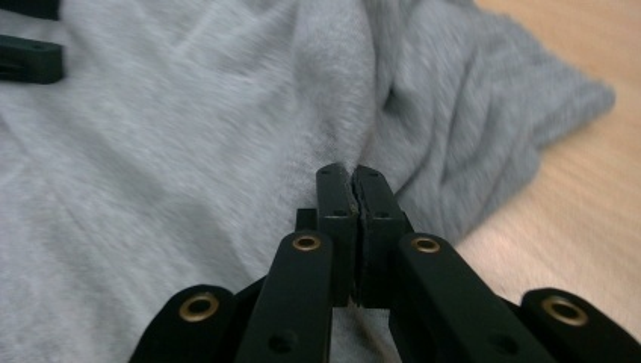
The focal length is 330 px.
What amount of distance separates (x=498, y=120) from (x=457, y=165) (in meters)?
0.027

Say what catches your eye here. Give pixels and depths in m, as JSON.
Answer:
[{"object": "garment", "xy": [188, 152], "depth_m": 0.163}]

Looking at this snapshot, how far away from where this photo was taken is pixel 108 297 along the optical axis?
14.0 cm

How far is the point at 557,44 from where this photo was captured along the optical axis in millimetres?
161

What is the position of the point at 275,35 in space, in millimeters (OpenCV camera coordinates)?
(-24, -79, 178)

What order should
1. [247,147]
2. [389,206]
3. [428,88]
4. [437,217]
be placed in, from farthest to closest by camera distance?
1. [247,147]
2. [428,88]
3. [437,217]
4. [389,206]

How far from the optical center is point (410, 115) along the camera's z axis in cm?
13.7

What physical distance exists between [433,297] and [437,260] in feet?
0.039

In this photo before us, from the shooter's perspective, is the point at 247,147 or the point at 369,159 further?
the point at 247,147

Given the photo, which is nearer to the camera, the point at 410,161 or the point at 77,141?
the point at 410,161

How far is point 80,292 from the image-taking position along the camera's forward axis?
0.142 m

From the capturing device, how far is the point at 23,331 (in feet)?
0.454

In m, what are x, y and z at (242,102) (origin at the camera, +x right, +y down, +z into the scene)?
(-0.040, -0.041, 0.170)

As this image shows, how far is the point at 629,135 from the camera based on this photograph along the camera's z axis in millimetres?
140

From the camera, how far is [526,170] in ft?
0.416

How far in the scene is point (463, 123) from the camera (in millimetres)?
137

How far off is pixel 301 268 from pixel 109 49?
0.674ft

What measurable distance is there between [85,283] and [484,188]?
17.0 centimetres
